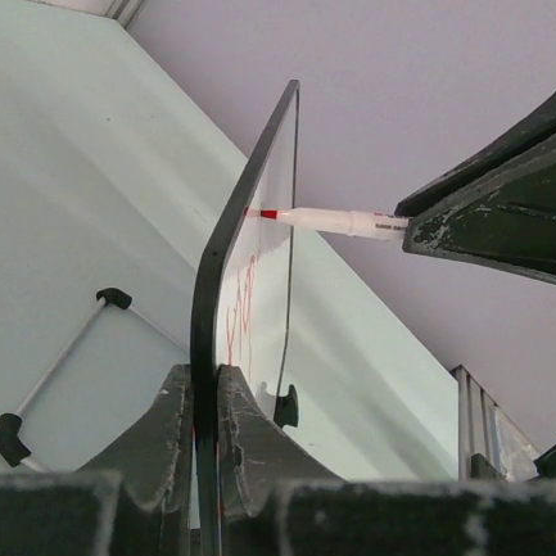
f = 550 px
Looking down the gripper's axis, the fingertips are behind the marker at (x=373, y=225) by 3.2 in.
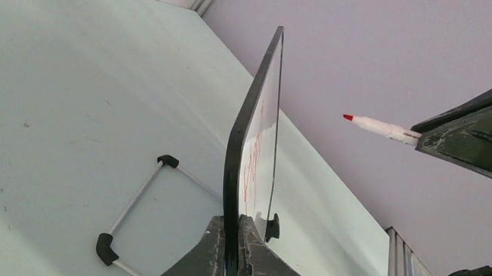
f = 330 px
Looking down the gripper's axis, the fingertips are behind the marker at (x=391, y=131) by 3.8 in.
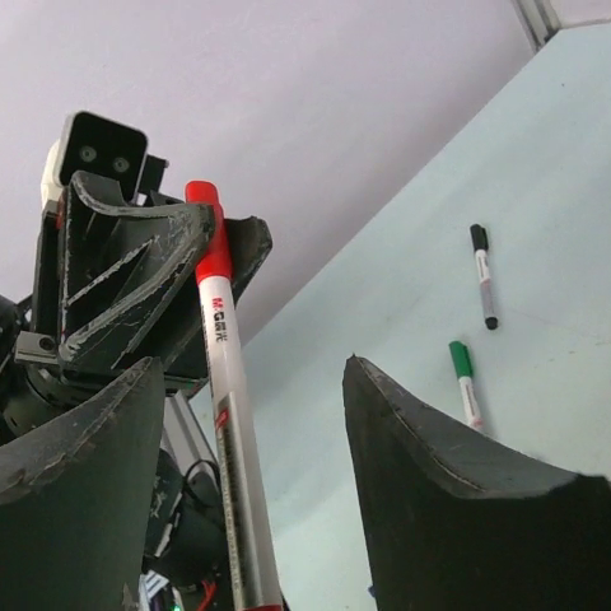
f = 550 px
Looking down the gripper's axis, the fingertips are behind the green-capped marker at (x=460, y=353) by 7.2 in.
